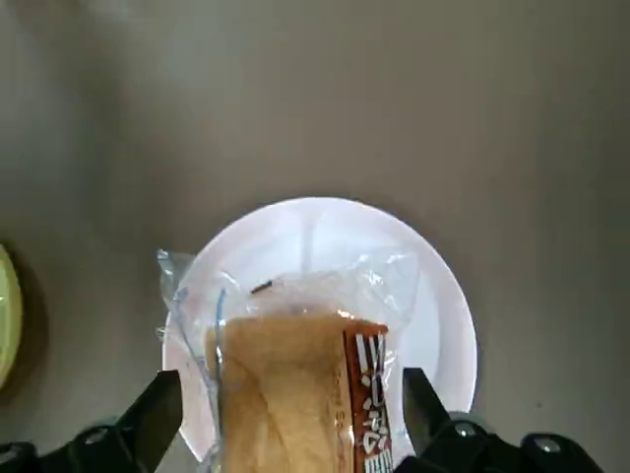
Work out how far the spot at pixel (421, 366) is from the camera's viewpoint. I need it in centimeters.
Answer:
23.6
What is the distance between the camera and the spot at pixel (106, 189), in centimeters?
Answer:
26.1
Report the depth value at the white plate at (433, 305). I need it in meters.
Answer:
0.236
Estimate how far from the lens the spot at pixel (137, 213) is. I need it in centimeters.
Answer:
25.8
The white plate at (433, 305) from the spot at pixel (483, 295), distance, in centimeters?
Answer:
3.6
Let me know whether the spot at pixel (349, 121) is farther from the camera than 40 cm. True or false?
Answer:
false
